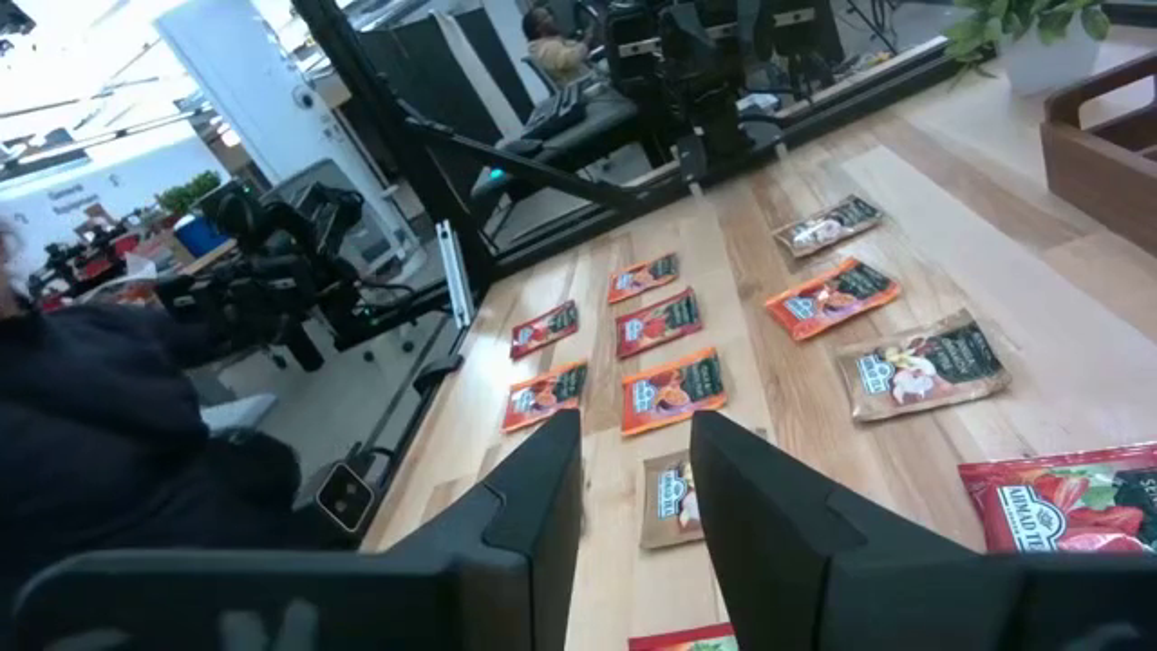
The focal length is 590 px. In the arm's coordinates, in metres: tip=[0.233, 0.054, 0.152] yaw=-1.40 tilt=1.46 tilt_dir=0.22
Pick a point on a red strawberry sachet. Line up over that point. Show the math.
Red strawberry sachet: pixel (1067, 503)
Where the gripper would land: below the picture
Offset right in the picture: about 0.122 m
Offset up in the picture: about 0.084 m
Picture right, in the arm's axes = (cos(yaw), sin(yaw)) = (cos(-1.40), sin(-1.40)) = (0.170, -0.985)
Picture up, in the arm's axes = (-sin(yaw), cos(yaw)) = (0.985, 0.170)
Move = offset right * picture right + offset up * picture up = 0.122 * (0.170, -0.985) + 0.084 * (0.985, 0.170) = (0.103, -0.106) m
Goal = tip + move = (0.233, 0.054) + (0.103, -0.106) = (0.336, -0.052) m
Distance to move = sqrt(0.103^2 + (-0.106)^2) = 0.148 m
Lined up before the move (within 0.02 m)? 0.148 >= 0.02, so no
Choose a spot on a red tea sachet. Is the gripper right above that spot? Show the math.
Red tea sachet: pixel (653, 326)
Where the gripper would land: below the picture
Offset right in the picture: about -0.023 m
Offset up in the picture: about 0.363 m
Picture right, in the arm's axes = (cos(yaw), sin(yaw)) = (cos(-1.40), sin(-1.40)) = (0.170, -0.985)
Picture up, in the arm's axes = (-sin(yaw), cos(yaw)) = (0.985, 0.170)
Move = offset right * picture right + offset up * picture up = -0.023 * (0.170, -0.985) + 0.363 * (0.985, 0.170) = (0.354, 0.084) m
Goal = tip + move = (0.233, 0.054) + (0.354, 0.084) = (0.587, 0.138) m
Distance to move = sqrt(0.354^2 + 0.084^2) = 0.364 m
Lined up (within 0.02 m)? 0.364 >= 0.02, so no
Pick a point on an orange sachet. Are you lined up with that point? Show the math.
Orange sachet: pixel (850, 290)
Where the gripper would land: below the picture
Offset right in the picture: about 0.119 m
Offset up in the picture: about 0.285 m
Picture right, in the arm's axes = (cos(yaw), sin(yaw)) = (cos(-1.40), sin(-1.40)) = (0.170, -0.985)
Picture up, in the arm's axes = (-sin(yaw), cos(yaw)) = (0.985, 0.170)
Move = offset right * picture right + offset up * picture up = 0.119 * (0.170, -0.985) + 0.285 * (0.985, 0.170) = (0.301, -0.069) m
Goal = tip + move = (0.233, 0.054) + (0.301, -0.069) = (0.534, -0.015) m
Distance to move = sqrt(0.301^2 + (-0.069)^2) = 0.309 m
Lined up (within 0.02 m)? 0.309 >= 0.02, so no
